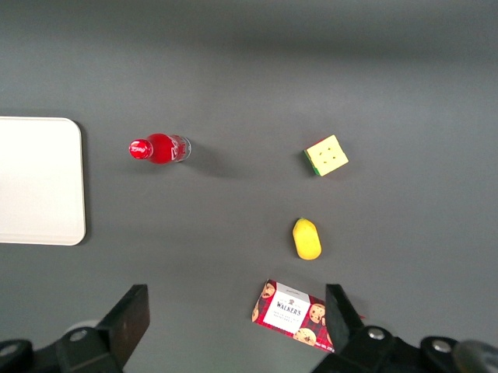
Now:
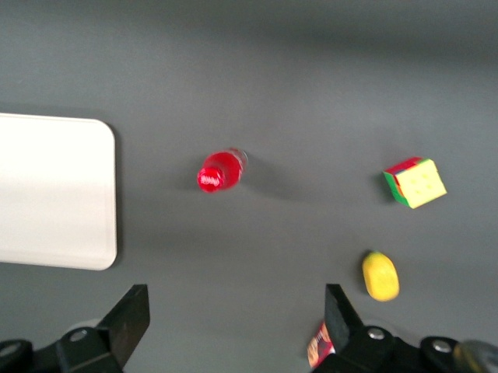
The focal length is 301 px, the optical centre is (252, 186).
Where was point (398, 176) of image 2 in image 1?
[308, 150]
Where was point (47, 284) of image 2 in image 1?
[27, 261]
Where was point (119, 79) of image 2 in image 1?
[83, 84]
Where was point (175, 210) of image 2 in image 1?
[133, 191]
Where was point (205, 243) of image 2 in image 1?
[160, 218]
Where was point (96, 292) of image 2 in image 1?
[69, 266]
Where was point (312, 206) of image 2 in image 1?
[247, 182]
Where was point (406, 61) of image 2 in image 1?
[314, 59]
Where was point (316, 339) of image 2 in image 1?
[258, 299]
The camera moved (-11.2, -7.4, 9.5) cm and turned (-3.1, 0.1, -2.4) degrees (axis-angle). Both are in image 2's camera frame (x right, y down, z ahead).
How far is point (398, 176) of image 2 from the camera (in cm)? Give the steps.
Same point in image 1: (308, 150)
Lens distortion: small
Corrected for the turn = (308, 150) rotated by (3.1, -0.1, 2.4) degrees = (310, 136)
Shift in x = 310 - 398 = -88 px
Pixels from centre = 310 - 252 = 58 px
Depth = (focal length * move right - pixels from centre * move ahead) / shift = (301 * (-11.2) - 58 * 9.5) / (-88) = (-3371.2 - 551) / (-88) = -3922.2 / (-88) = 44.6 cm
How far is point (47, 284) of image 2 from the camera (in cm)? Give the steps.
Same point in image 1: (27, 261)
Lens distortion: small
Corrected for the turn = (27, 261) rotated by (3.1, -0.1, 2.4) degrees = (26, 235)
Shift in y = 235 - 284 = -49 px
Pixels from centre = 235 - 186 = 49 px
Depth = (focal length * move down - pixels from centre * move ahead) / shift = (301 * (-7.4) - 49 * 9.5) / (-49) = (-2227.4 - 465.5) / (-49) = -2692.9 / (-49) = 55.0 cm
